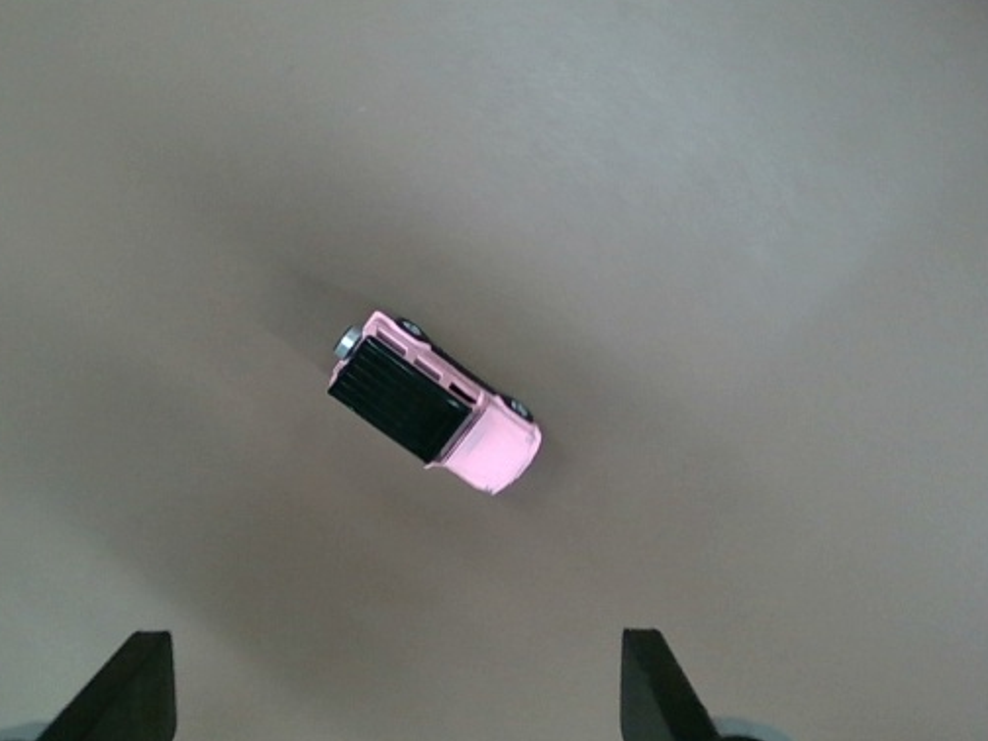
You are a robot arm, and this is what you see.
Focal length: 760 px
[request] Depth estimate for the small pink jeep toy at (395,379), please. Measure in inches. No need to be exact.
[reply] 16in
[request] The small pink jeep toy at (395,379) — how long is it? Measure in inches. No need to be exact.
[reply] 5in
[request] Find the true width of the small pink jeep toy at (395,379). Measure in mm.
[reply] 57mm
